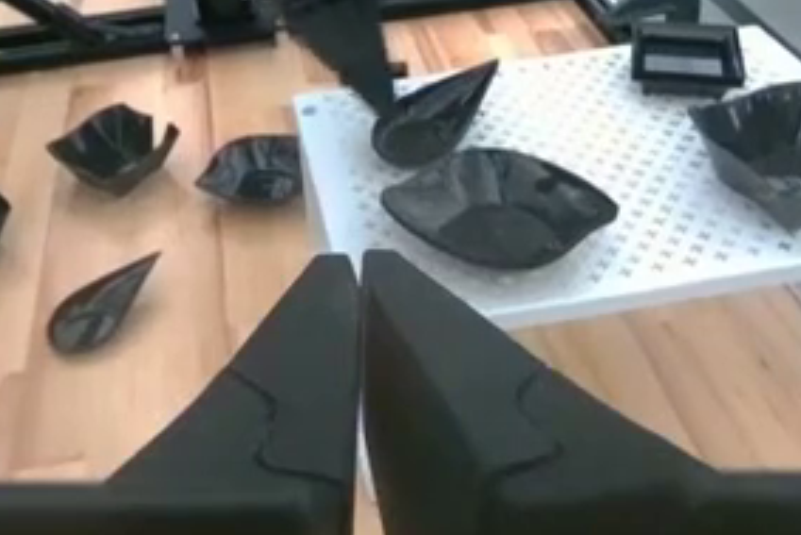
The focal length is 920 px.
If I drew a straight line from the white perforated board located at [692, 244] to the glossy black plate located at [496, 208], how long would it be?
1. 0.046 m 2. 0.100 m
2
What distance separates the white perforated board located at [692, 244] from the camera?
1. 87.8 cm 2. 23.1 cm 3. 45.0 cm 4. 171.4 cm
3
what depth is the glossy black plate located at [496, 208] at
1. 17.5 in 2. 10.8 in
1
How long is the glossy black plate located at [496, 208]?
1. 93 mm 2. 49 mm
1
